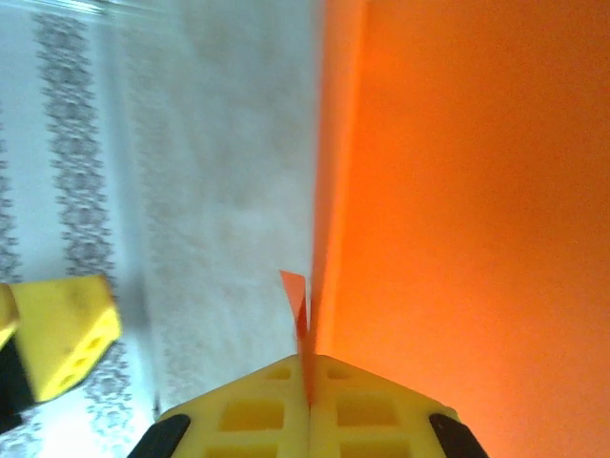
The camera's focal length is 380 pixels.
[request] Does the spot at pixel (x=517, y=204) sit beyond the 60 millimeters mark from the camera? Answer yes or no.
[reply] yes
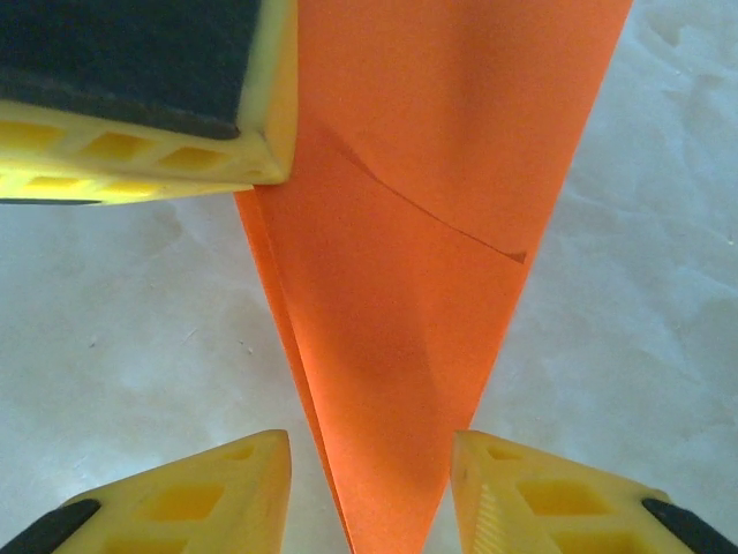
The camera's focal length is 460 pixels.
[request] Does the spot at pixel (x=104, y=256) sit beyond the 50 millimeters mark from the camera? Answer yes or no.
[reply] yes
